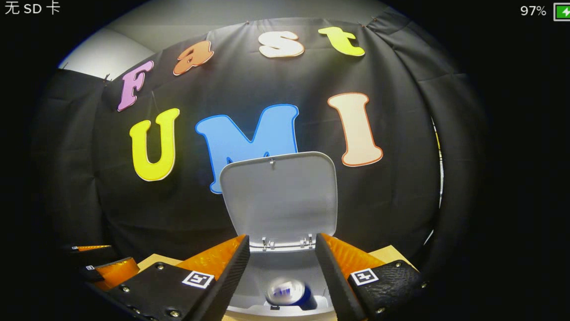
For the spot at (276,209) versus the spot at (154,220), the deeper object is the spot at (154,220).
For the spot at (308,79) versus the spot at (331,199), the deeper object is the spot at (308,79).
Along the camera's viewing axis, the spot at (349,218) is 505 millimeters out.
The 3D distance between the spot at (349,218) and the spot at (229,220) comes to 435 millimeters.
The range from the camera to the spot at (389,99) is 499 millimeters.
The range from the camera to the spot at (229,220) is 508 millimeters.
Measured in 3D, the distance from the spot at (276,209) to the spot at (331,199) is 101 millimeters.
